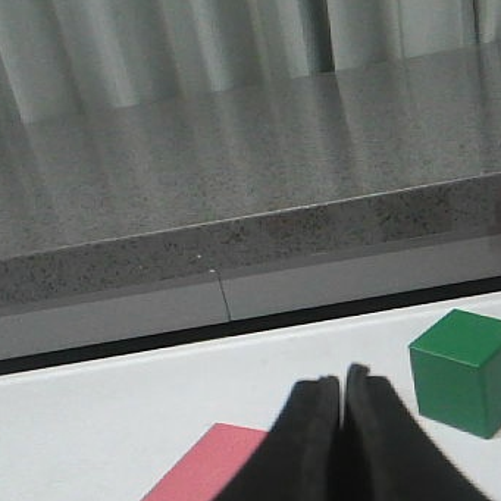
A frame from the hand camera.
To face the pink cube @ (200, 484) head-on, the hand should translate 0.06 m to the left and 0.13 m down.
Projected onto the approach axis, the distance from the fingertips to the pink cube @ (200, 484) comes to 0.17 m.
